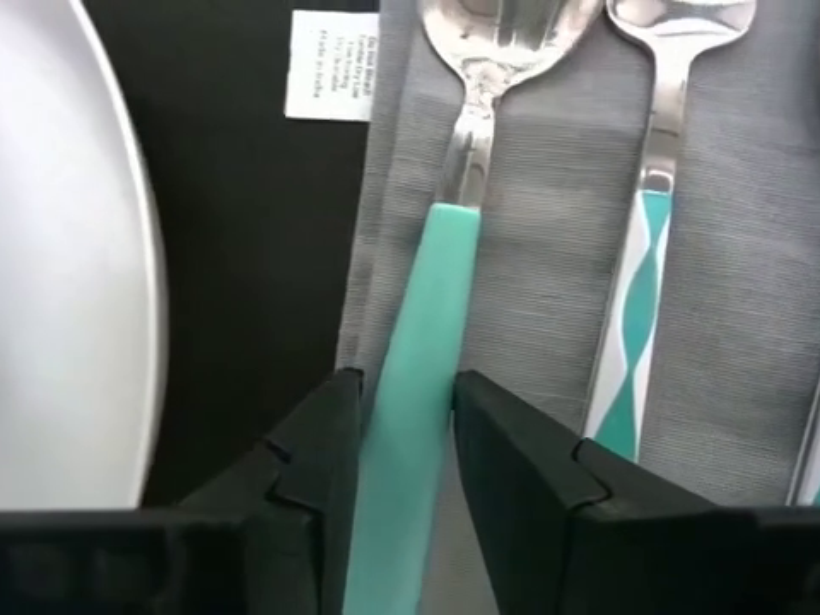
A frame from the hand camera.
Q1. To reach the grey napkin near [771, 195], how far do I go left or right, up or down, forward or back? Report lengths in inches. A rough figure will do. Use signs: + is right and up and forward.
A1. (3, 2, 1)

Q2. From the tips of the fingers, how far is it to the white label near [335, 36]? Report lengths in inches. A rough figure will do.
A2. 3

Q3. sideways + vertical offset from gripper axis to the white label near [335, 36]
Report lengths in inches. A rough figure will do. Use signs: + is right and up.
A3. (-1, 3)

